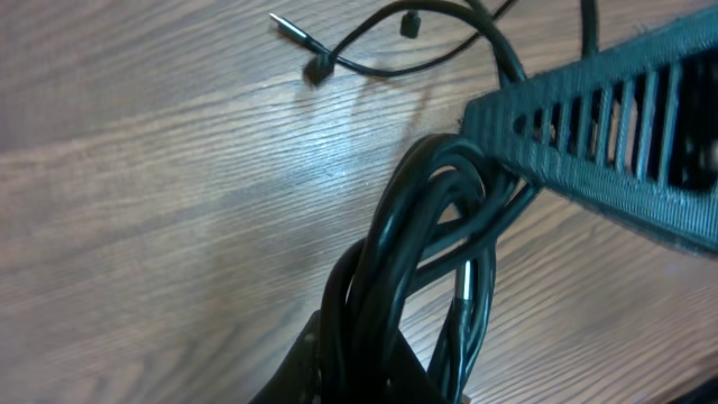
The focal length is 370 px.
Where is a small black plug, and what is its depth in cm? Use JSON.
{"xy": [320, 67], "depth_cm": 27.8}
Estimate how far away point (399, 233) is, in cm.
8.7
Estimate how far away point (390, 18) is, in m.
0.289
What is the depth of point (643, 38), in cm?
9.3
